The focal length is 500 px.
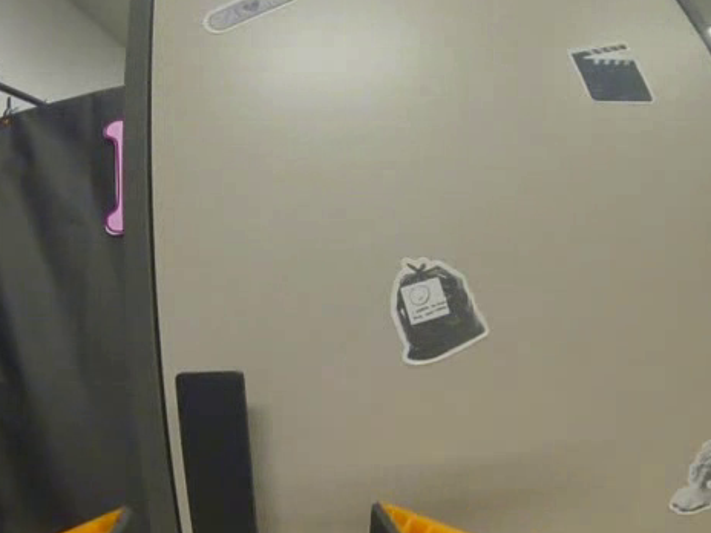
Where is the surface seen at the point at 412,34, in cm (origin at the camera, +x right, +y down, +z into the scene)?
(3.5, -13.7, 23.4)

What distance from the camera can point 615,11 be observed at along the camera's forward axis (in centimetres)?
23.7

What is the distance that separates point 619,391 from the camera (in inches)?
7.84

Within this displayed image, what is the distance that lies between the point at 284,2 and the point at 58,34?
246.1 cm

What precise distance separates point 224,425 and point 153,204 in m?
0.119

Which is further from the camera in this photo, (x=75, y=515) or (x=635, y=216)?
(x=75, y=515)

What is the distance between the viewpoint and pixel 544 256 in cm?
21.1

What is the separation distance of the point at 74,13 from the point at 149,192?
9.048 ft

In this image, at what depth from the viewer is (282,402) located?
0.202 metres

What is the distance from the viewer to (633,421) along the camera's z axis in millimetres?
196

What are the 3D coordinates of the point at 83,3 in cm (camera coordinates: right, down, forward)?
(-136.6, -169.2, 207.5)

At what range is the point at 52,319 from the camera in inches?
37.91

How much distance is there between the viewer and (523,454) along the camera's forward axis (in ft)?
0.642

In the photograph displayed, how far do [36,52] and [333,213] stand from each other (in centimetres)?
233.2

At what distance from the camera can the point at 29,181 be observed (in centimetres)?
107.4

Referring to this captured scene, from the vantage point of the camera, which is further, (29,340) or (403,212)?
(29,340)

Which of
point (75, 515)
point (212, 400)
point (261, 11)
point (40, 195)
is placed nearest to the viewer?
point (212, 400)

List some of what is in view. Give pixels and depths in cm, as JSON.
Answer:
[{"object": "dark vertical handle", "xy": [219, 492], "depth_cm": 18.6}]
